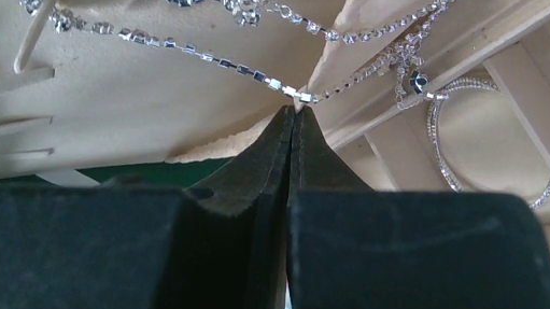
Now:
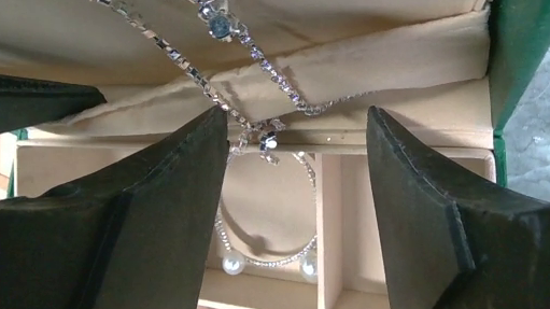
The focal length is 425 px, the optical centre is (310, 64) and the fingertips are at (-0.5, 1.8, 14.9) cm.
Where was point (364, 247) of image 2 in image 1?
out of view
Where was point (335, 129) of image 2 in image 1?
[472, 34]
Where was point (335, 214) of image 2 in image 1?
out of view
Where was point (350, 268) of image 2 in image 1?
out of view
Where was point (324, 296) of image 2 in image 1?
out of view
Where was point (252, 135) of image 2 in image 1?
[405, 82]
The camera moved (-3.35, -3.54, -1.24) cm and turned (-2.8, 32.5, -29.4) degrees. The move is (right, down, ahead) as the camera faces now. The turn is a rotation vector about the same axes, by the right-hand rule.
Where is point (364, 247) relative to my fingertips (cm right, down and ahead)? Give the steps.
Same point in image 1: out of view, so can't triangulate
Depth ~ 19.7 cm
Right of the camera = (x - centre x) * depth / focal length = (364 - 310) * 19.7 / 425 = 2.5 cm
Down from the camera = (y - centre y) * depth / focal length = (247 - 64) * 19.7 / 425 = 8.5 cm
From the fingertips = (right, down, depth) - fingertips = (2.5, 8.5, 19.7) - (-0.5, 1.8, 14.9) = (3.0, 6.7, 4.8) cm
Between the fingers? no
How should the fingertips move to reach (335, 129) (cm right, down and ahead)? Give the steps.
Same point in image 1: (472, 34)
Lens distortion: small
Corrected for the turn = (472, 34) rotated by (2.8, -32.5, 29.4) degrees = (232, 35)
Disparity in x = 232 - 335 = -103 px
Pixels from centre = 232 - 310 = -78 px
Depth = (focal length * move right - pixels from centre * move ahead) / disparity = (425 * (-3.35) - (-78) * (-1.24)) / (-103) = (-1423.75 - 96.72) / (-103) = -1520.47 / (-103) = 14.8 cm
Right of the camera = (x - centre x) * depth / focal length = (335 - 310) * 14.8 / 425 = 0.9 cm
Down from the camera = (y - centre y) * depth / focal length = (129 - 64) * 14.8 / 425 = 2.3 cm
From the fingertips = (right, down, depth) - fingertips = (0.9, 2.3, 14.8) - (-0.5, 1.8, 14.9) = (1.4, 0.5, -0.1) cm
Between the fingers? yes
